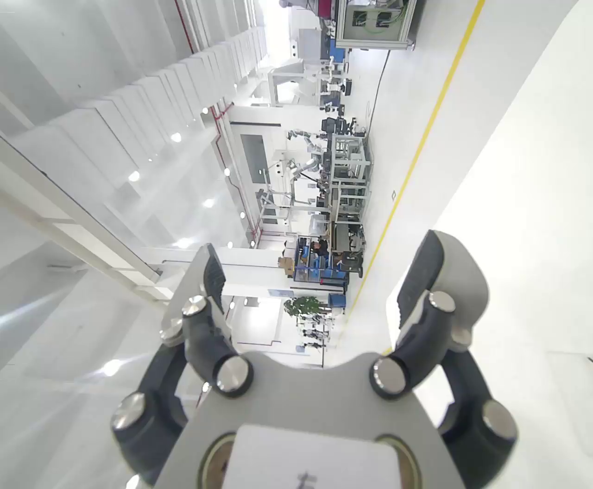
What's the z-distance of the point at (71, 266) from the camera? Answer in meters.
3.443 m
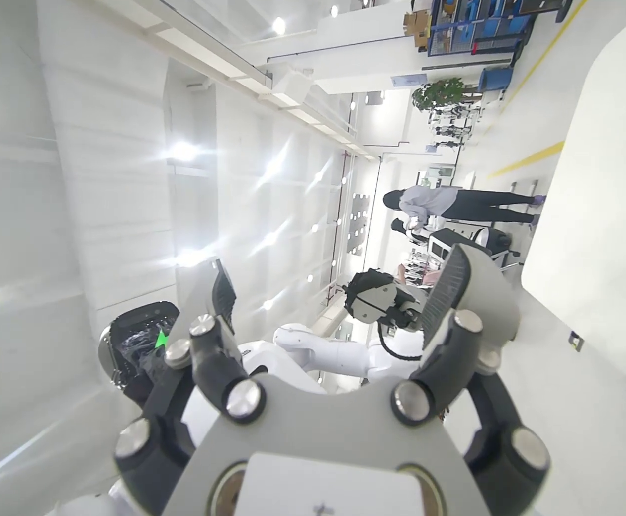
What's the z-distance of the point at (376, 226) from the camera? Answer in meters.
7.103 m
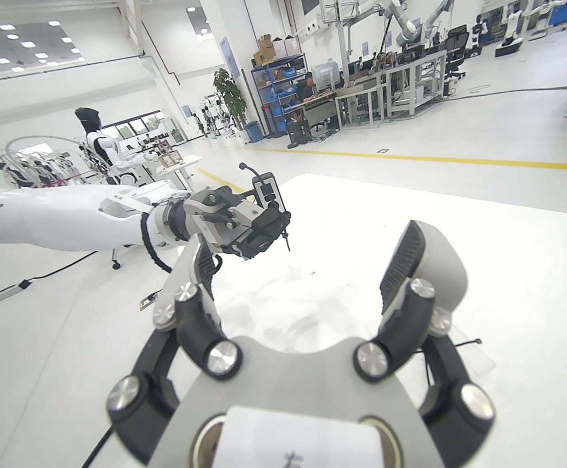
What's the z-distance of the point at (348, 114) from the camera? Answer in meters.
4.214 m
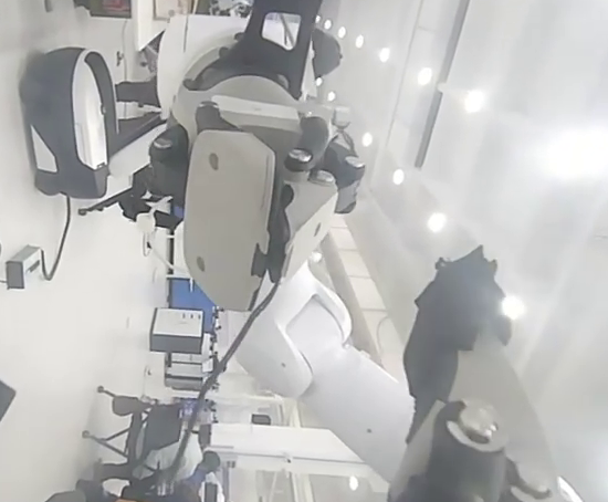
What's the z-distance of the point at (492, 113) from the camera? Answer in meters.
5.517 m
